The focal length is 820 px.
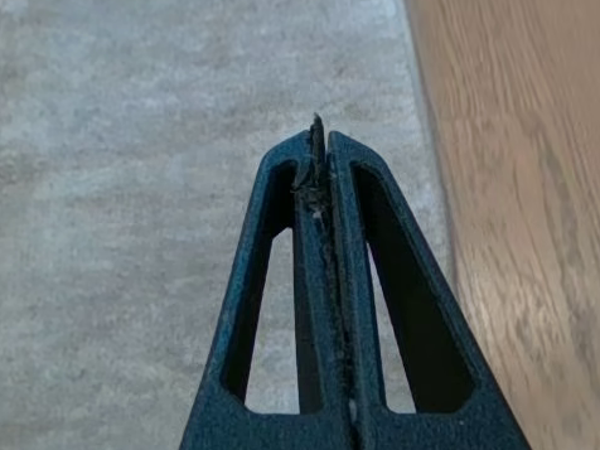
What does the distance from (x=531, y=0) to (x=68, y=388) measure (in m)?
0.626

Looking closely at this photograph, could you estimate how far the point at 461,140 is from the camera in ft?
2.709

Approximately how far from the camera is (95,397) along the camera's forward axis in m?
0.717

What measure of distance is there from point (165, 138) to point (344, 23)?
231 millimetres

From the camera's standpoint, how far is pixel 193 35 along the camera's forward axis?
87.8cm

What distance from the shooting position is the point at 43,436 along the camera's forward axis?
0.704 meters

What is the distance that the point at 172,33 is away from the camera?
0.881m

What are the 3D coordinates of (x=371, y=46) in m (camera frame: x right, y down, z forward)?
(0.073, -0.189, 0.865)

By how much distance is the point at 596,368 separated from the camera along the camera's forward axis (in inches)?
28.70

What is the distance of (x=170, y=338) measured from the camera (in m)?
0.738

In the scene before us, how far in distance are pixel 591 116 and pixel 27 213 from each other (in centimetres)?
57.3

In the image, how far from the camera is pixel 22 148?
0.825 metres

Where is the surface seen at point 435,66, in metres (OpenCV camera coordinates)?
(0.140, -0.166, 0.863)

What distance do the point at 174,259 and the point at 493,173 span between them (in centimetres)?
32.1

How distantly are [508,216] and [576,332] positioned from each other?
12.4cm

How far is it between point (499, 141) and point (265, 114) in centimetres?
23.6

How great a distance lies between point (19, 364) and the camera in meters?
0.731

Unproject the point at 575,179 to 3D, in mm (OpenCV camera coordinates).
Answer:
(264, -43, 804)
